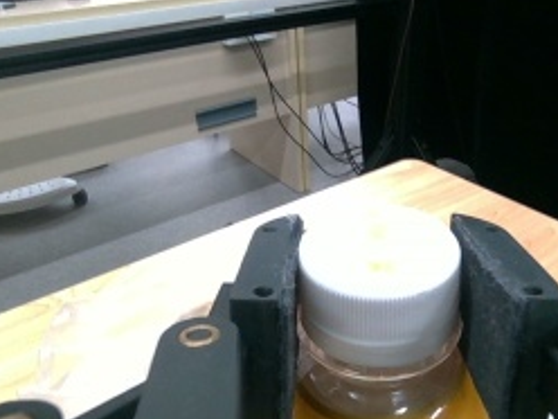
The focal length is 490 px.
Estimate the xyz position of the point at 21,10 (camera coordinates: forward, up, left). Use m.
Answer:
(1.265, 0.484, 0.623)

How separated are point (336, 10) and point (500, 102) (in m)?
0.593

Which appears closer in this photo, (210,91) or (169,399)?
(169,399)

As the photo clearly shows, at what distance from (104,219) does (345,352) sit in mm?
1871

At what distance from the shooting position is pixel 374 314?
77 mm

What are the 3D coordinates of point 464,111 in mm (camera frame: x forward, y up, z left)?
(1593, 327, -622)

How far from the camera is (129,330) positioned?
0.365 metres

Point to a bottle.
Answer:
[376, 296]

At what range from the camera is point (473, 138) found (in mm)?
1608

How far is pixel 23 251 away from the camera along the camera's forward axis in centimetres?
170.5

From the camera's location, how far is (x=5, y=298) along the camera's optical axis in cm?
149.4

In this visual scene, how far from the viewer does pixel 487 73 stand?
4.838 feet

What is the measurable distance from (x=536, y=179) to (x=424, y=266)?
1.547 meters

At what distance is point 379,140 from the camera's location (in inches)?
63.52

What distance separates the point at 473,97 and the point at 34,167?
1.319 meters

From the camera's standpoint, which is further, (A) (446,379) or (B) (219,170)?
(B) (219,170)

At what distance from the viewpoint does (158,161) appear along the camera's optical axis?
7.413ft

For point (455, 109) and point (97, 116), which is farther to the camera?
point (455, 109)
